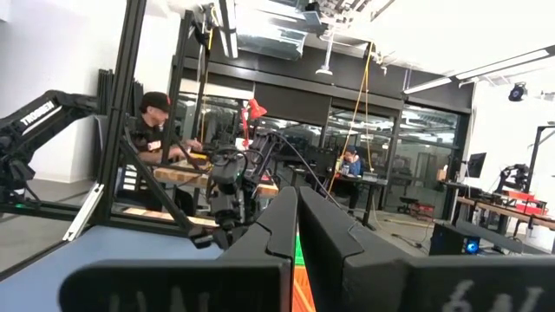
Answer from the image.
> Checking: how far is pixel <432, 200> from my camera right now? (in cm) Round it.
I'd say 418 cm.
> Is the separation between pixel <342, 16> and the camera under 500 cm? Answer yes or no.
Yes
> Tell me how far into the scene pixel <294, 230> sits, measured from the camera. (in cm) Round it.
About 8 cm from the camera.
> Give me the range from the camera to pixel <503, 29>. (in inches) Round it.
About 126 in.
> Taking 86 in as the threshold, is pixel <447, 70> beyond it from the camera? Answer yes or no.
Yes
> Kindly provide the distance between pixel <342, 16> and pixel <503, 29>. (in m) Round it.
Roughly 1.76 m.
